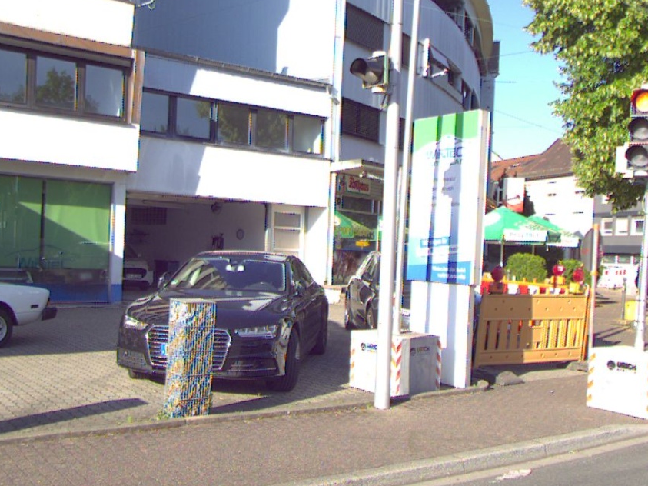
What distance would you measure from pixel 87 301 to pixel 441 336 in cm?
1035

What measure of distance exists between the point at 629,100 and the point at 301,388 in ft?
14.6

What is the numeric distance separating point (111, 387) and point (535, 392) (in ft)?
15.4

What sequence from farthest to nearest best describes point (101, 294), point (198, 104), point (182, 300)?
point (198, 104), point (101, 294), point (182, 300)

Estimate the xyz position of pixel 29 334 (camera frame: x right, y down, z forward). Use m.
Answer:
(-4.47, 1.34, 11.07)

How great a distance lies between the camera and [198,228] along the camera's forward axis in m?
24.8

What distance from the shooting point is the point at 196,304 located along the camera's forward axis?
6400 millimetres

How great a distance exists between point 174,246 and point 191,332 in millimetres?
19618

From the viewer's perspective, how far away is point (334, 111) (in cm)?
2179

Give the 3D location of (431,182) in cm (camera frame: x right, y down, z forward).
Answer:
(124, -68, 911)

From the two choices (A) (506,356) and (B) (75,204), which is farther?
(B) (75,204)

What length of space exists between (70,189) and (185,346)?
1204cm

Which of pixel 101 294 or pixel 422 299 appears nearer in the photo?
pixel 422 299

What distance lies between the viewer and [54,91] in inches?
844

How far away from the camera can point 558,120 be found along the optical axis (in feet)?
59.9

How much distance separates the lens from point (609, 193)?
20905 mm

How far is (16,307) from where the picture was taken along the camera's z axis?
409 inches

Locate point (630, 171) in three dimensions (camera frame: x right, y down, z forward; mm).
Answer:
(3237, -727, 8471)

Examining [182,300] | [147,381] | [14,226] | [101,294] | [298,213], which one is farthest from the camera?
[298,213]

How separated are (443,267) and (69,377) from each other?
4.38m

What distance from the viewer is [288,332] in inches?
325

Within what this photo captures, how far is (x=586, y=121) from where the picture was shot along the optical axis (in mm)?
17801
